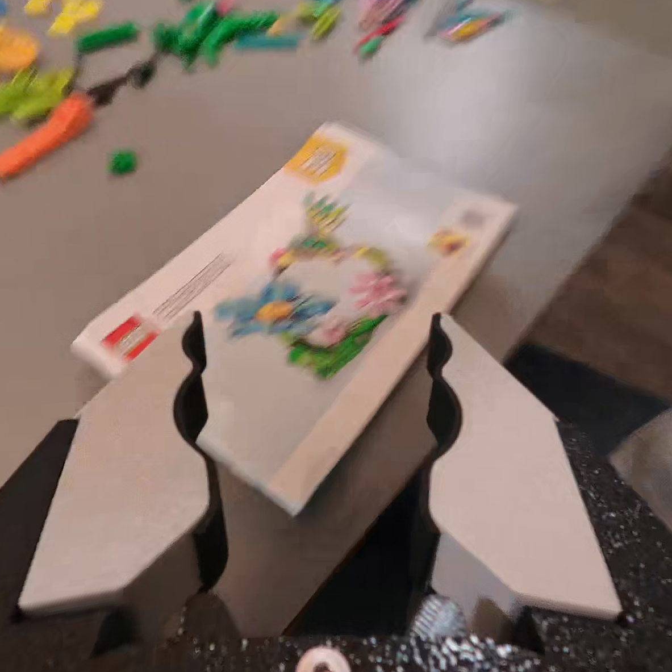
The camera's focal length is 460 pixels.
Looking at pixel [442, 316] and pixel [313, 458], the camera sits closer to pixel [442, 316].
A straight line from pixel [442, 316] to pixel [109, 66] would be 34 cm long.
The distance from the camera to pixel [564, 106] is 32 cm.
